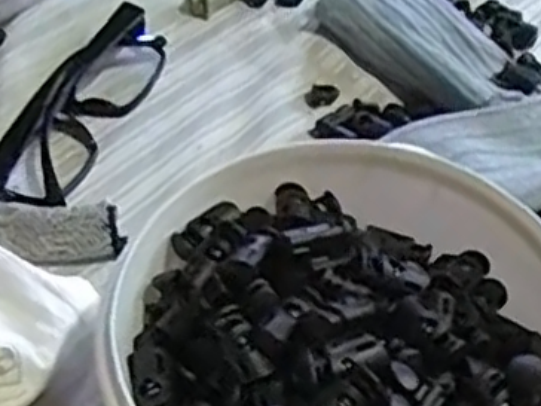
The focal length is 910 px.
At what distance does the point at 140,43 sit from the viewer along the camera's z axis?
0.502 m

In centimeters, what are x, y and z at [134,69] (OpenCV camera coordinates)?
(-7.2, -6.9, 49.5)

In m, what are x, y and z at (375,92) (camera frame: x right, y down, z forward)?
(0.055, -0.056, 0.482)

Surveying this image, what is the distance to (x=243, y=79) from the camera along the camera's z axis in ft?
1.622

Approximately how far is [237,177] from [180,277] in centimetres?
4.6

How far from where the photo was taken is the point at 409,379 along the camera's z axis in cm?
28.1

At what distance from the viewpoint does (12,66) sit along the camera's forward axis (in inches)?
18.83

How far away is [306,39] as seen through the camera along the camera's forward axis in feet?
1.701

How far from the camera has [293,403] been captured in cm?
27.7

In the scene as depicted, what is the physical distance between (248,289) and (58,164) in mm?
174

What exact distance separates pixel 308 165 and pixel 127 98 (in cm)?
16.6

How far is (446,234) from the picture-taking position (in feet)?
1.176

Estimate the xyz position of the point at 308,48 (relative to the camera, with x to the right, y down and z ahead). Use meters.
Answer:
(0.021, -0.084, 0.514)

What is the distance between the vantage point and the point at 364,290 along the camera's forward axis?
0.309 m

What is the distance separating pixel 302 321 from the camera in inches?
11.52

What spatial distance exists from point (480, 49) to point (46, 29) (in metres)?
0.227
